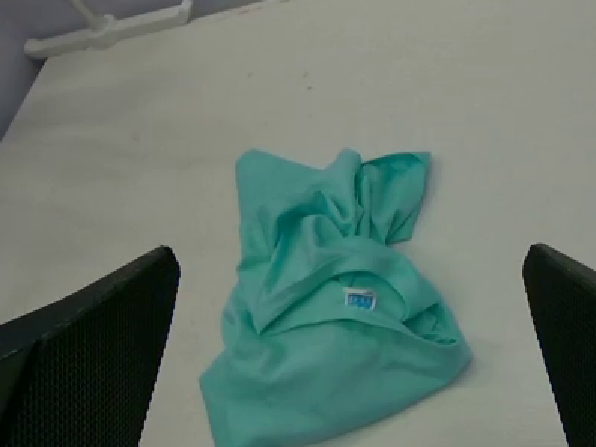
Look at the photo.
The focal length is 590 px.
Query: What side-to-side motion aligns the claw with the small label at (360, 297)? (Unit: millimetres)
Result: right by 4
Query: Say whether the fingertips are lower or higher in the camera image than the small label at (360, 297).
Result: higher
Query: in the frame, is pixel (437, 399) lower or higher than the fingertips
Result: lower
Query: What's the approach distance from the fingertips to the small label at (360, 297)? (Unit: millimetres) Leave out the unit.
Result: 141
